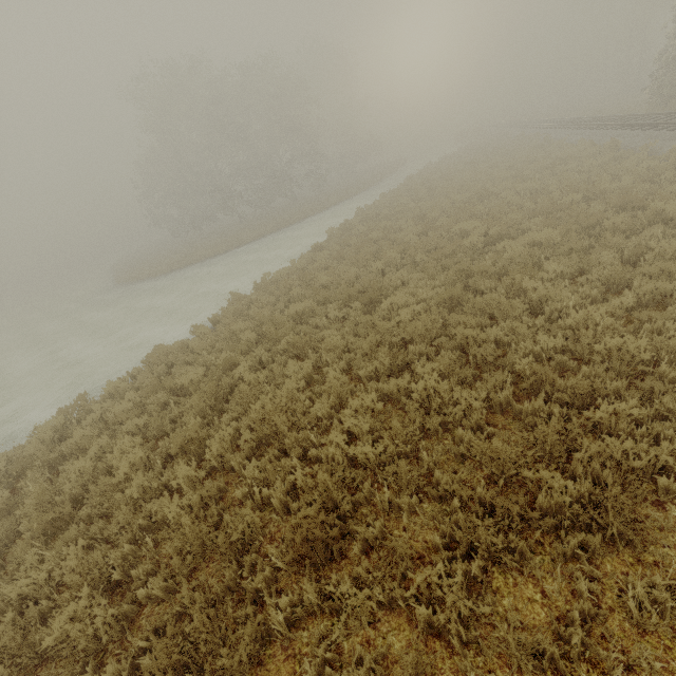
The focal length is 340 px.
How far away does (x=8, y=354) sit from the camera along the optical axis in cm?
2061

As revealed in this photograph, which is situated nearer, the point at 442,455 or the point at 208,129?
the point at 442,455

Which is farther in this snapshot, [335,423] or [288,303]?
[288,303]

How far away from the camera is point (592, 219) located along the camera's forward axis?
920cm

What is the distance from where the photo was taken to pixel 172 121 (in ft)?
108

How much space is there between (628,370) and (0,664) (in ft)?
28.0

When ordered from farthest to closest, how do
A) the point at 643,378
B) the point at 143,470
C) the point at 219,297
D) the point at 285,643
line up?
the point at 219,297 > the point at 143,470 > the point at 643,378 > the point at 285,643

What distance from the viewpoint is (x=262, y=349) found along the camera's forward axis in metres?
8.71

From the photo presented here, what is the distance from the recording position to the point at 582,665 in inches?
108

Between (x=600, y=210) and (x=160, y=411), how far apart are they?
41.4 feet

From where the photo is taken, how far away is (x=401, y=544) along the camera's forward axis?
3.57 metres

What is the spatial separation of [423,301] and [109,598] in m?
8.17

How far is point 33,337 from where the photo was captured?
22781mm

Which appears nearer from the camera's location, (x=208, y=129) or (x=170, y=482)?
(x=170, y=482)

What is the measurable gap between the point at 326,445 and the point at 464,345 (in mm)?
3170

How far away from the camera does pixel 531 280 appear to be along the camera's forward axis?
7.07 m

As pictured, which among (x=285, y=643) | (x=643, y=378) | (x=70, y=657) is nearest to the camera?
(x=285, y=643)

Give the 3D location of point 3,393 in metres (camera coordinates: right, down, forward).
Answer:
(-14.40, 2.39, 14.55)
